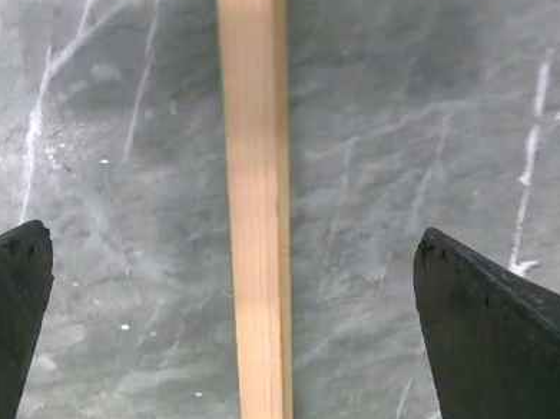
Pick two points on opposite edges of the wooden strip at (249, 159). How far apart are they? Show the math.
Actual size ≈ 1.9 cm
Edge pixels: (228, 160), (287, 158)
Size in the image = √((287 - 228)² + (160 - 158)²) = 59 px
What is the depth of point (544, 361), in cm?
8.2
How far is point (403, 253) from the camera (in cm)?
23.2
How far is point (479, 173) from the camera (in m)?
0.221
